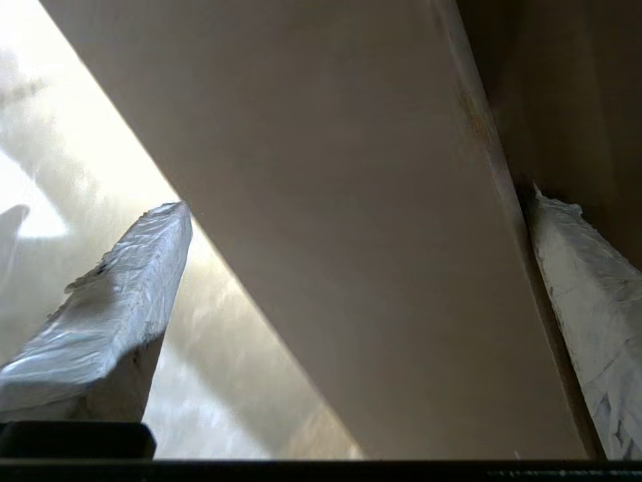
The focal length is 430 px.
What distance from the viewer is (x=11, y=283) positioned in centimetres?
41.8

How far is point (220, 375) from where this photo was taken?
0.56 meters

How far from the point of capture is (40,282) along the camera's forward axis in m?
0.43

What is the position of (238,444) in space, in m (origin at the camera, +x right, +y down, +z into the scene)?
(-0.116, 0.289, 0.604)

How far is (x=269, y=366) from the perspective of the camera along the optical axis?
2.006ft

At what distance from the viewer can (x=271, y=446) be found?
0.64 metres

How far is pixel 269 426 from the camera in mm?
628

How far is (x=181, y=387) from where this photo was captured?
1.751 feet

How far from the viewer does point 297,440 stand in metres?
0.65

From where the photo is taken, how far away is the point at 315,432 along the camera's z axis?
2.144ft

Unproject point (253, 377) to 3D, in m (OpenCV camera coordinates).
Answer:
(-0.094, 0.191, 0.598)
